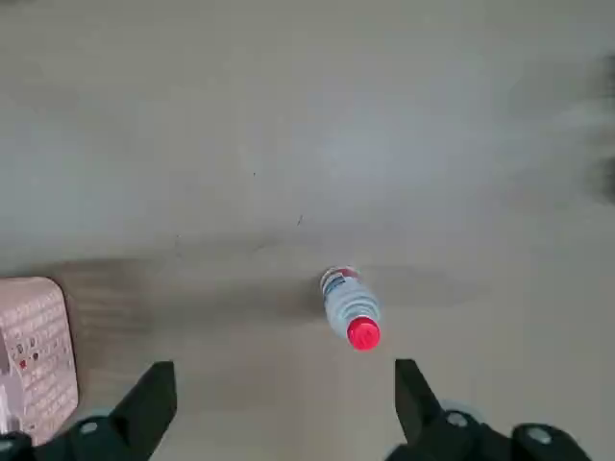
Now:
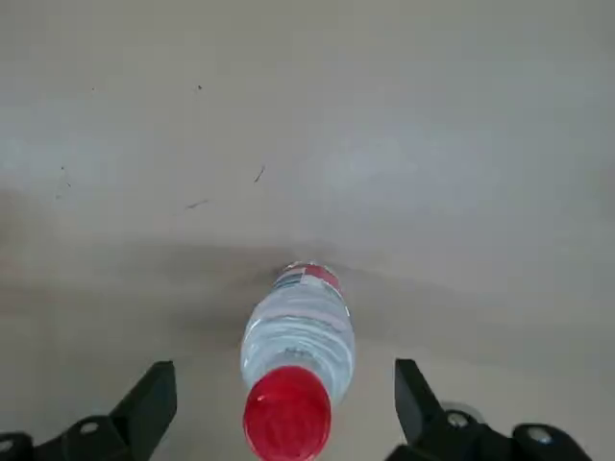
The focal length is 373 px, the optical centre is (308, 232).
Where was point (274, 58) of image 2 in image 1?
[298, 151]
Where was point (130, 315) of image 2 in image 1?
[238, 317]
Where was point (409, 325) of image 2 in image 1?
[404, 291]
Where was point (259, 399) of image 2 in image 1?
[353, 329]
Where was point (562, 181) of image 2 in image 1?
[476, 194]
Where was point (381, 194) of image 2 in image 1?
[375, 219]
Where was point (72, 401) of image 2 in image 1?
[211, 375]
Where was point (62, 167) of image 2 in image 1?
[181, 237]
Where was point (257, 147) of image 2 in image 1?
[297, 205]
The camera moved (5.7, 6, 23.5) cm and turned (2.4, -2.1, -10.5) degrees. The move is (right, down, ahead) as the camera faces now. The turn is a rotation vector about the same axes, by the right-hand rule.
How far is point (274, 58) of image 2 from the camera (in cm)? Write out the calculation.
Same point in image 1: (298, 151)
Lens distortion: small
Without the rotation = (298, 151) rotated by (-2.4, 2.1, 10.5) degrees = (325, 168)
Disparity in y = 168 - 58 = 110 px
Pixels from centre = 168 - 232 = -64 px
Depth = (focal length · move down - pixels from centre · move ahead) / disparity = (373 · 6 - (-64) · 23.5) / 110 = (2238 - (-1504)) / 110 = 3742 / 110 = 34.0 cm
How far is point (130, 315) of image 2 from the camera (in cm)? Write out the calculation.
Same point in image 1: (238, 317)
Lens distortion: small
Without the rotation = (238, 317) rotated by (-2.4, 2.1, 10.5) degrees = (236, 320)
Disparity in x = 236 - 130 = 106 px
Pixels from centre = 236 - 308 = -72 px
Depth = (focal length · move right - pixels from centre · move ahead) / disparity = (373 · 5.7 - (-72) · 23.5) / 106 = (2126.1 - (-1692)) / 106 = 3818.1 / 106 = 36.0 cm
